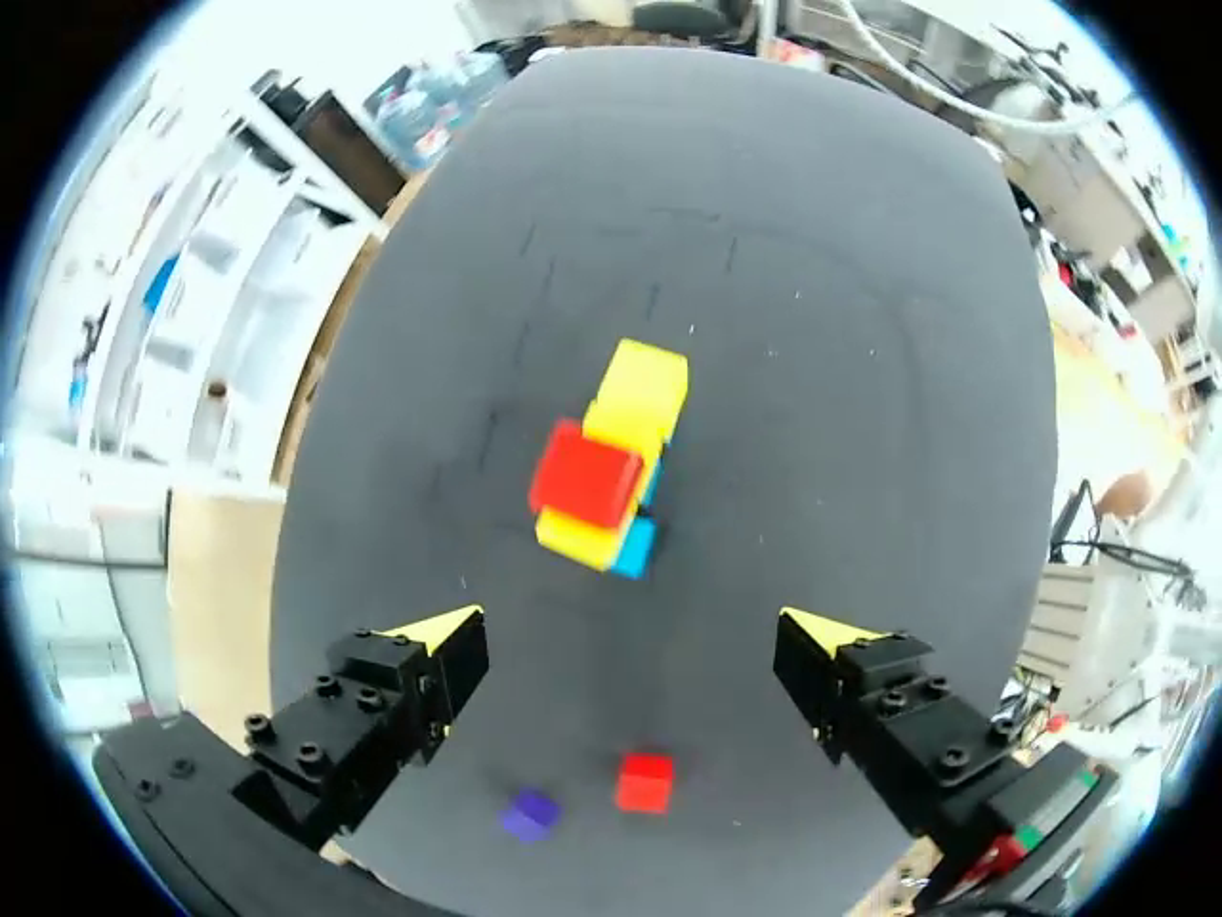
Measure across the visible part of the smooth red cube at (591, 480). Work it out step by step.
Real size: about 3.1 cm
Edge pixels: (541, 461), (630, 495)
Size in the image = sqrt((630 - 541)^2 + (495 - 461)^2) = 95 px
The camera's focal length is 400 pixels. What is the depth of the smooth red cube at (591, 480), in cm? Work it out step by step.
Depth = focal length * real size / size in the image = 400 * 3.1 / 95 = 13.1 cm
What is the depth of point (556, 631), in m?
0.240
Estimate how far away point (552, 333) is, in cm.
26.9
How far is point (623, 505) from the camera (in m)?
0.128
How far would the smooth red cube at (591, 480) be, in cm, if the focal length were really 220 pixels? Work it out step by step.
Depth = focal length * real size / size in the image = 220 * 3.1 / 95 = 7.2 cm
